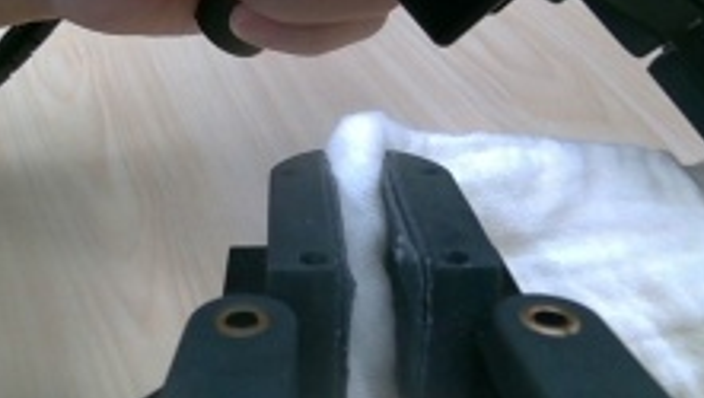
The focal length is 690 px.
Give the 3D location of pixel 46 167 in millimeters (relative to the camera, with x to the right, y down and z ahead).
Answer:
(-126, -13, 273)

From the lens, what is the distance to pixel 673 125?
26.3 centimetres

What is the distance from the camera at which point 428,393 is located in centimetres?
8.1

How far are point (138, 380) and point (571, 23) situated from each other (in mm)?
231

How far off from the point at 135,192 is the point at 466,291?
0.206 meters

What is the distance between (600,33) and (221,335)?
275 mm

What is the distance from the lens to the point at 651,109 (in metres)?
0.270

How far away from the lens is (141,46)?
1.067ft

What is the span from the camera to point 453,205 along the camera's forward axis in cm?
9.2

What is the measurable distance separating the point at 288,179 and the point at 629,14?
70 mm

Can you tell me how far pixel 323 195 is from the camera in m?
0.094

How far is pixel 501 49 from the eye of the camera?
30.0 centimetres

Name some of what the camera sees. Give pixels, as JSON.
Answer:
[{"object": "cloth", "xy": [622, 249]}]

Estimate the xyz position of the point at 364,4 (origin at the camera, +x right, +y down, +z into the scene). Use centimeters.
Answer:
(0.3, -4.6, 16.4)

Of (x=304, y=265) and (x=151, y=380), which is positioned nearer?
(x=304, y=265)

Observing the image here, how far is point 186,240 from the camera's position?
0.243 metres

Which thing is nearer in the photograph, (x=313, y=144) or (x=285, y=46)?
(x=285, y=46)

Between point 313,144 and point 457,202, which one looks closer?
point 457,202
